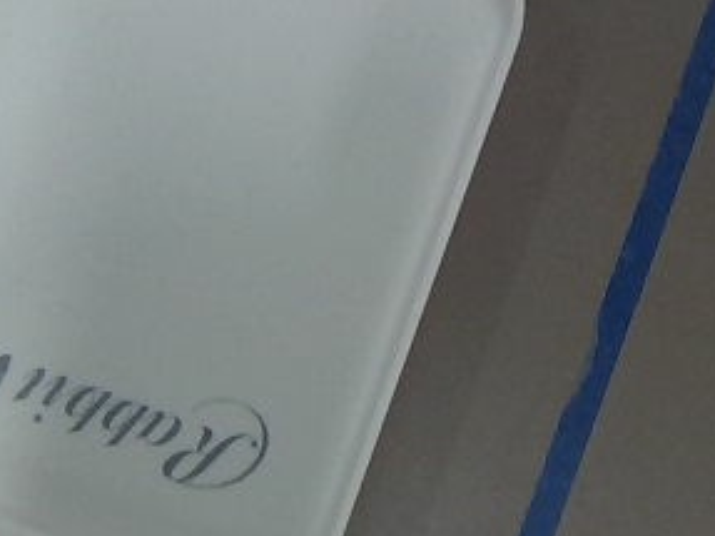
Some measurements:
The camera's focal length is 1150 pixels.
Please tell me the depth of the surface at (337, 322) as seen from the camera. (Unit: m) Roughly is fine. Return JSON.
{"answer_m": 0.35}
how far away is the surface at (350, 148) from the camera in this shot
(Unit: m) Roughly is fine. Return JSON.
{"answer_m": 0.34}
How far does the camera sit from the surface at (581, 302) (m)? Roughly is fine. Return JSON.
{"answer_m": 0.34}
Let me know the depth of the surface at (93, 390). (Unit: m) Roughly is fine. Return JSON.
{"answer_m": 0.35}
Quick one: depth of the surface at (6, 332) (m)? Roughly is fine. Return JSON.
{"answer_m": 0.36}
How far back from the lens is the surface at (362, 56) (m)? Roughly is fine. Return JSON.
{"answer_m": 0.34}
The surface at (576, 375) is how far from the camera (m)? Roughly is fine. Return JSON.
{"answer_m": 0.34}
